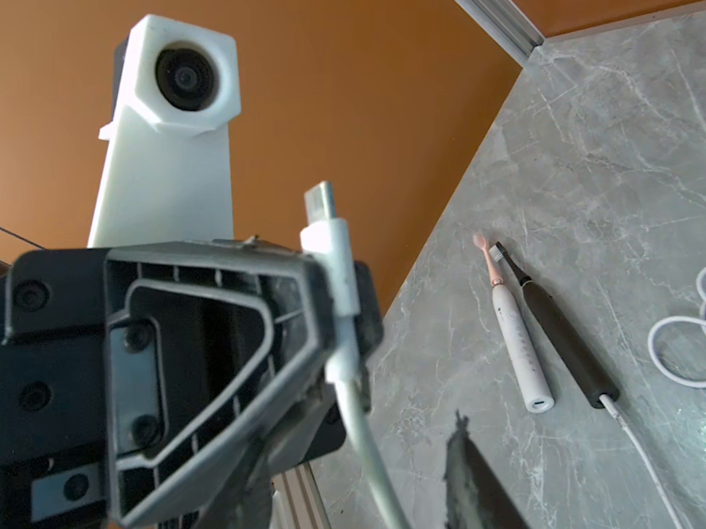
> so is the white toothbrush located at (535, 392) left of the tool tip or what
No
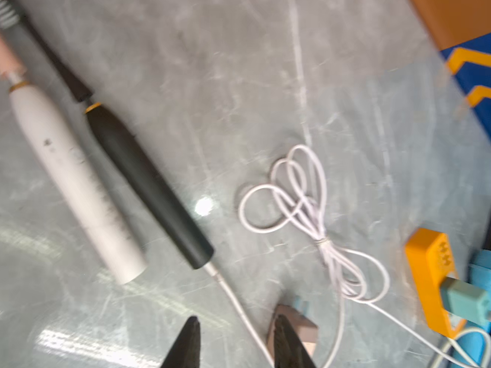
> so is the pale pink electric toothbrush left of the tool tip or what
Yes
